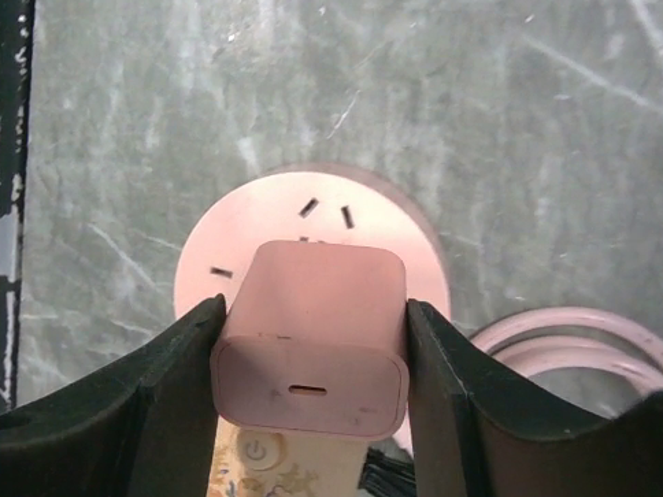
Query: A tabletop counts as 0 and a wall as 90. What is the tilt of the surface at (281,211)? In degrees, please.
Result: 14
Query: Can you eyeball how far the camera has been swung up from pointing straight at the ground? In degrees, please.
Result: 17
